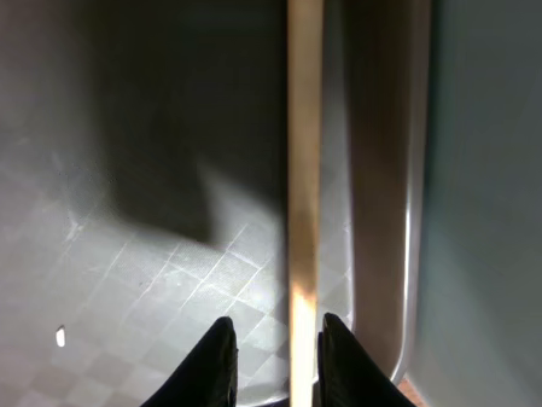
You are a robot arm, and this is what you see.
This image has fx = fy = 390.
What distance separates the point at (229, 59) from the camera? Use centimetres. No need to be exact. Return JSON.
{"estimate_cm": 10}
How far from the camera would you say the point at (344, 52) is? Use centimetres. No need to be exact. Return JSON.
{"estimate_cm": 10}
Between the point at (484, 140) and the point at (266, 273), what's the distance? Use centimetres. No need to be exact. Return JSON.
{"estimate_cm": 7}
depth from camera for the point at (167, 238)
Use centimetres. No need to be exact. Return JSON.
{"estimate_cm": 11}
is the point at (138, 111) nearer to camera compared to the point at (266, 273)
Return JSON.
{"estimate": true}
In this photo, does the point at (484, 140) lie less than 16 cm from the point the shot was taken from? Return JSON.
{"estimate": true}
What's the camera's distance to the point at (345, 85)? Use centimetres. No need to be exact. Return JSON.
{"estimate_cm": 10}
